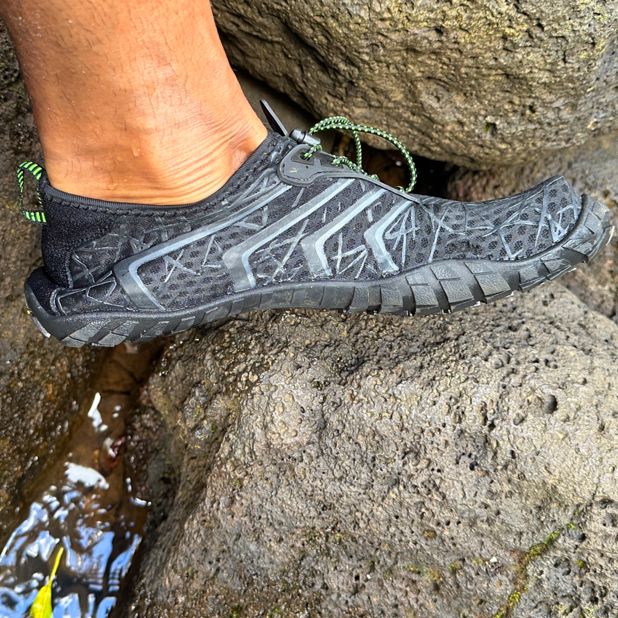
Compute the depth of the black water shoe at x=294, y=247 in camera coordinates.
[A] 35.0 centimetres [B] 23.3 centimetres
[A] 35.0 centimetres
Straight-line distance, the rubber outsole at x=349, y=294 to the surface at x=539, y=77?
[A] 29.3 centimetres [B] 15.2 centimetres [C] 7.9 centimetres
[B] 15.2 centimetres
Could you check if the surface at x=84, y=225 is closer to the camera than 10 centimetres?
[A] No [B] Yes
[A] No
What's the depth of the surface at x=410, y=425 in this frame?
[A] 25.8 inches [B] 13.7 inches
[B] 13.7 inches
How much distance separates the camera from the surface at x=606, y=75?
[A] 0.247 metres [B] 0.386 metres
[B] 0.386 metres
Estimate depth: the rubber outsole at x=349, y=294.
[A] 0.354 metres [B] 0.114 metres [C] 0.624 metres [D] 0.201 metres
[A] 0.354 metres
